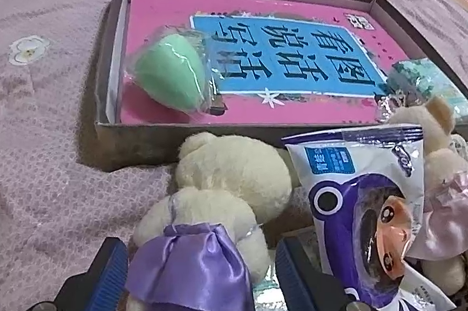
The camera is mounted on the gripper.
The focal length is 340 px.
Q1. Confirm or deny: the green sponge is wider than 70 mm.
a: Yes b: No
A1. b: No

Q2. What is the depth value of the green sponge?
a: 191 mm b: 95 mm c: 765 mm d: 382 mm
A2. a: 191 mm

